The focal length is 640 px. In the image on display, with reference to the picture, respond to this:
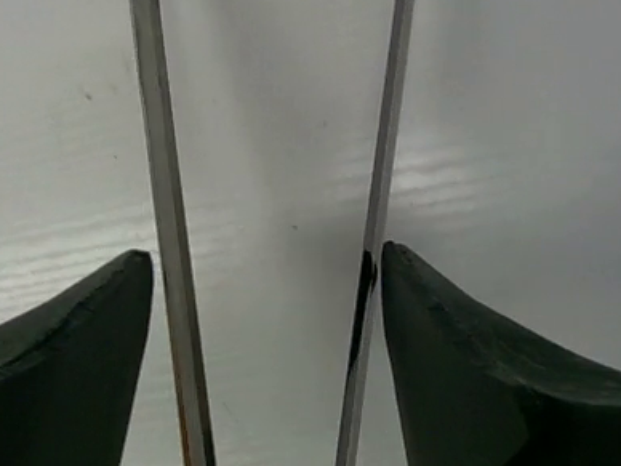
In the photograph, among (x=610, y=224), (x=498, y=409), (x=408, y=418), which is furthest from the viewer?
(x=610, y=224)

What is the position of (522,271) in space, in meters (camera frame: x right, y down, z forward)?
(0.069, 0.012, 0.211)

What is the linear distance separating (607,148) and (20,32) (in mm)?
215

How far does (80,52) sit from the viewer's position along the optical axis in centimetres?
22.8

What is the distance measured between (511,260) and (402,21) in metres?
0.089

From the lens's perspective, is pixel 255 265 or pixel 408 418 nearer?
pixel 408 418

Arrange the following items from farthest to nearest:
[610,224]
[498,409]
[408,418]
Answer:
[610,224] → [408,418] → [498,409]

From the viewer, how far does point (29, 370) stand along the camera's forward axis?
0.265 ft

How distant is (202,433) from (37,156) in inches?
4.59

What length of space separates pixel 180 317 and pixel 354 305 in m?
0.061

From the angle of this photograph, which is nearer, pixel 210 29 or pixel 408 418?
pixel 408 418

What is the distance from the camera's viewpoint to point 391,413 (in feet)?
0.704

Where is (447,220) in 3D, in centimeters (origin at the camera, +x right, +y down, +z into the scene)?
(4.5, -0.5, 21.3)

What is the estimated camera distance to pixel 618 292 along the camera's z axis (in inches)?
8.16

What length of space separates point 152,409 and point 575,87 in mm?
181

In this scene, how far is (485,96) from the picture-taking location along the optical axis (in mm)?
212

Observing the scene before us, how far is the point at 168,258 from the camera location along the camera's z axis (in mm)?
224

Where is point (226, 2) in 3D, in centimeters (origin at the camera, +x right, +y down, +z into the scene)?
(-3.0, -8.3, 22.2)

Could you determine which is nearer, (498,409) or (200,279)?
(498,409)

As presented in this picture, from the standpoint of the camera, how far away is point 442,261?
21.3 cm

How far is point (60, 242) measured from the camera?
0.229 m

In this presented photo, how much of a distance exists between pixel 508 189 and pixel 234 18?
0.369 ft

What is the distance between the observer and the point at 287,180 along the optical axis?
21.9 cm
